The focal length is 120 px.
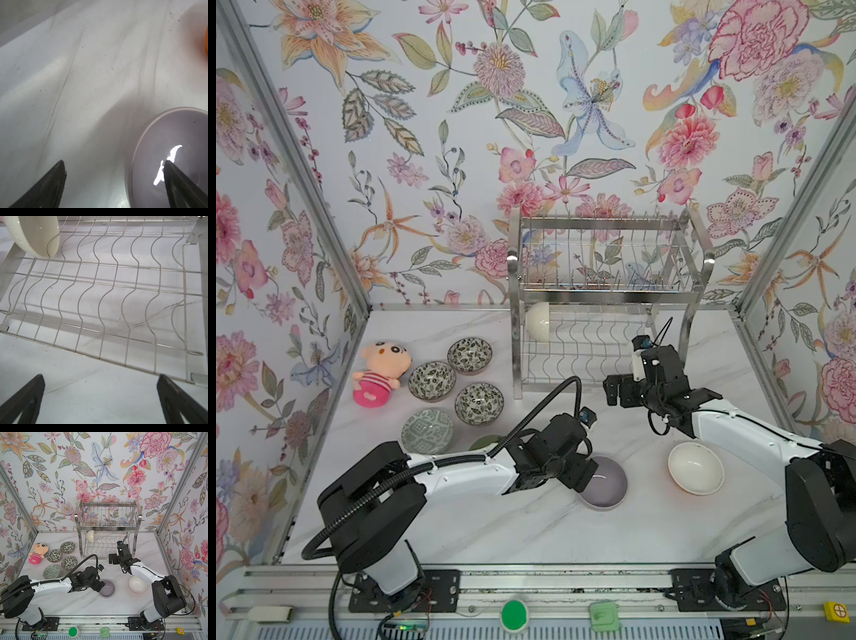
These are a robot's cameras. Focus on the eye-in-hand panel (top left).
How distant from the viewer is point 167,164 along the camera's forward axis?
8.8cm

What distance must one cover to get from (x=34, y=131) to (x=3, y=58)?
0.110m

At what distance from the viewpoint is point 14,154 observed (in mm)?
154

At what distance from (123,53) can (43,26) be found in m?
0.132

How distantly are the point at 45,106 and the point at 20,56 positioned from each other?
0.263 ft

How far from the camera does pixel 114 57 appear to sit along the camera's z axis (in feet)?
0.594

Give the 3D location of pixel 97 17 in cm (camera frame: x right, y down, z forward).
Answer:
(-1.0, -13.6, 19.6)

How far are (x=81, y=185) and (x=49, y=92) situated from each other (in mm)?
120

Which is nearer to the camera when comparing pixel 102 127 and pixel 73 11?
pixel 102 127

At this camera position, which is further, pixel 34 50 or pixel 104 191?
pixel 34 50

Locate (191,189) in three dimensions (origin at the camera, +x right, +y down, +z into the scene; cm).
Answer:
(4.9, 4.4, 6.1)

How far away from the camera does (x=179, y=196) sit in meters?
0.074

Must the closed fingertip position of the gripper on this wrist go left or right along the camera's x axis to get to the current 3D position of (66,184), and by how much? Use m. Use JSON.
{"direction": "left", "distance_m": 0.052}

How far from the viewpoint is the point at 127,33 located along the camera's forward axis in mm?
191

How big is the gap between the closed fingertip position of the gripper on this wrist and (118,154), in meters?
0.062

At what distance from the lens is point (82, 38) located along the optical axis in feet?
0.614

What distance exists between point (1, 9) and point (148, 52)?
0.787 feet

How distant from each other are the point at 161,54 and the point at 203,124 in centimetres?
12.1

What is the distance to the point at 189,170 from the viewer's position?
146 mm

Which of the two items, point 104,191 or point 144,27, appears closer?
point 104,191

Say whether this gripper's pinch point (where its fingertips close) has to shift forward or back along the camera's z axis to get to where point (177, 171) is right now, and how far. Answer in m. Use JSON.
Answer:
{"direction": "back", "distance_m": 0.020}

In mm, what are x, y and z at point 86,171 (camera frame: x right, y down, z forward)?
(-21, 79, 150)

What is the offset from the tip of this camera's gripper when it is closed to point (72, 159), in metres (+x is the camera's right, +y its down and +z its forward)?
(-0.047, 0.017, 0.058)

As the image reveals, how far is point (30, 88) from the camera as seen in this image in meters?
0.171

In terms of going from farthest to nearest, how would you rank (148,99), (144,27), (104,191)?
1. (144,27)
2. (148,99)
3. (104,191)

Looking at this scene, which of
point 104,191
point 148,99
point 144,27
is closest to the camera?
point 104,191

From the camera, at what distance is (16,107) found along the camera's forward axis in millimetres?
165
